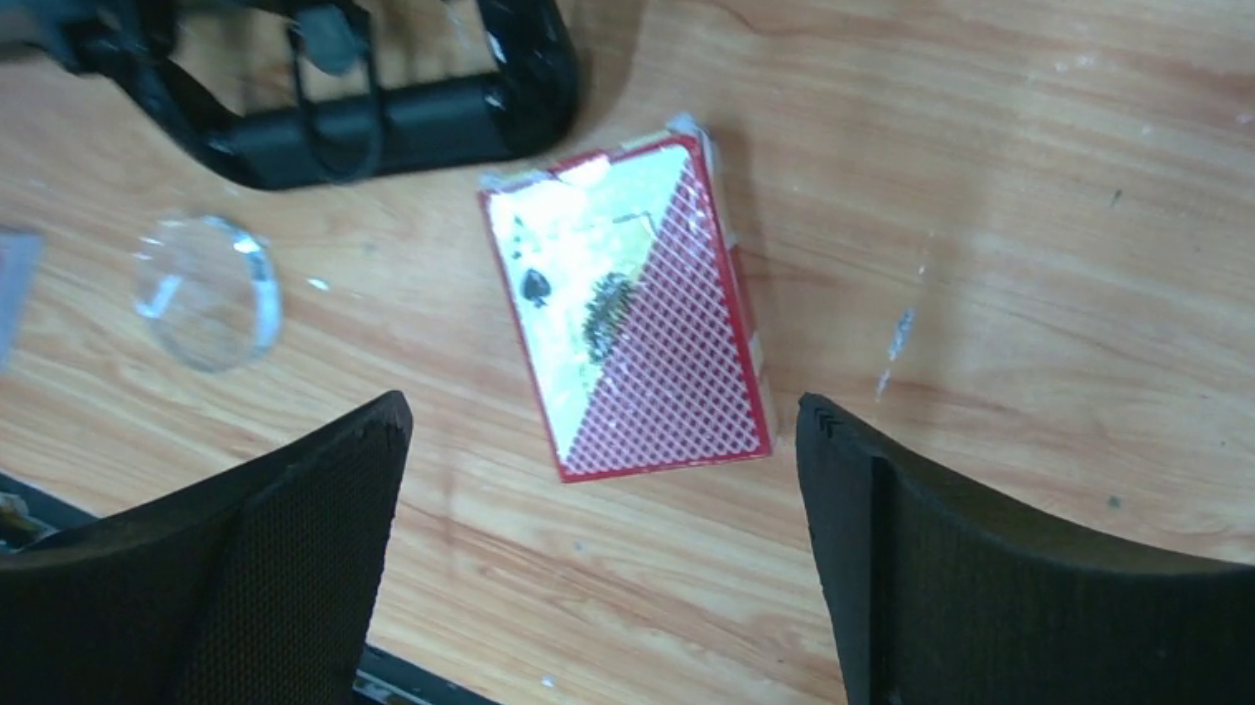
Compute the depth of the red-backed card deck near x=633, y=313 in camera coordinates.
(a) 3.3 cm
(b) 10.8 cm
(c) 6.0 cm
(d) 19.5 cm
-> (d) 19.5 cm
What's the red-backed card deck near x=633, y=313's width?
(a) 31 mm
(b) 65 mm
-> (b) 65 mm
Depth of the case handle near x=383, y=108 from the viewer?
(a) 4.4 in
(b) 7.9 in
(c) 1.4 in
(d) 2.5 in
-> (b) 7.9 in
